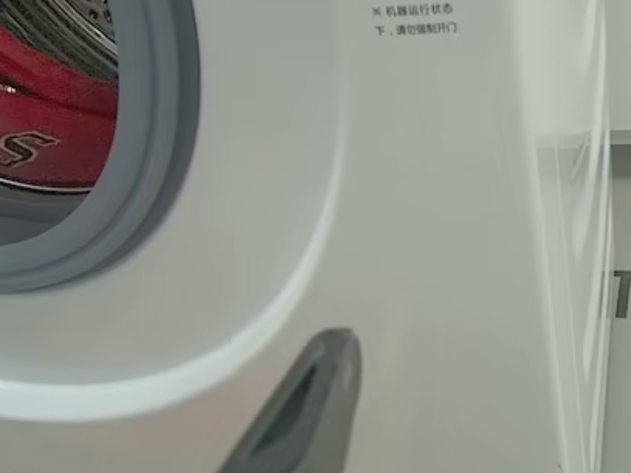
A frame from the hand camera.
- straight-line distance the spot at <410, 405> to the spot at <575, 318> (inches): 3.4
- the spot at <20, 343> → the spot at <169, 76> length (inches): 7.0
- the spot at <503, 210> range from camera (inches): 9.8
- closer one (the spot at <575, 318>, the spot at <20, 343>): spot at <575, 318>
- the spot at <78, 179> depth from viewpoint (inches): 14.6
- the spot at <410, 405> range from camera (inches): 12.4
